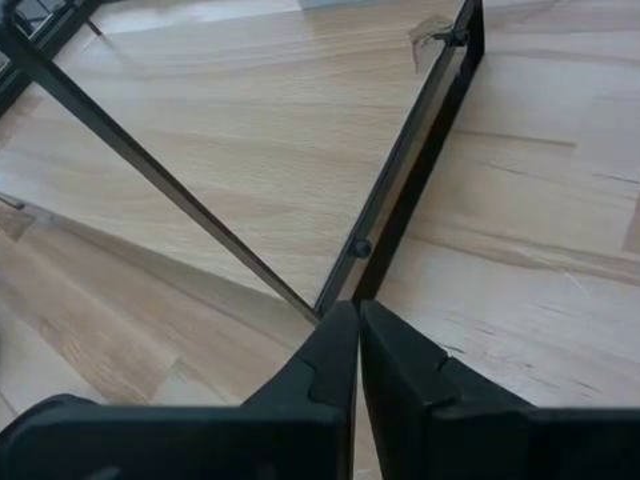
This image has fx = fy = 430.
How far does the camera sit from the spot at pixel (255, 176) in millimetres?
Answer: 234
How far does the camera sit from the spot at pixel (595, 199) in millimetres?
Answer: 195
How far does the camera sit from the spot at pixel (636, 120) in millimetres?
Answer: 206
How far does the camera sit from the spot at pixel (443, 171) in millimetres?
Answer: 238
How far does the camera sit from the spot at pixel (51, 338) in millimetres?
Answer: 307
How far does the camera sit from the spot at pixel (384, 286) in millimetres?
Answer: 217
